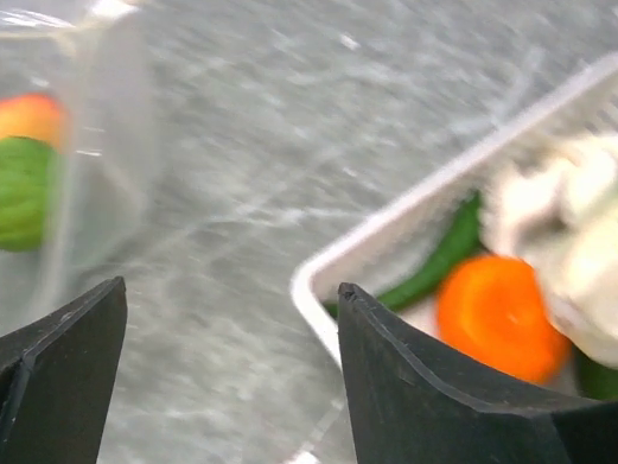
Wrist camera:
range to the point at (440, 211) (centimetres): 38.9
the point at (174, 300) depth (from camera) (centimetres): 37.7
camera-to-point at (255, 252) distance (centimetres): 39.5
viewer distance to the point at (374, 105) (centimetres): 45.4
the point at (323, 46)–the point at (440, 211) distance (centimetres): 19.7
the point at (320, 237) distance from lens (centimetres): 40.3
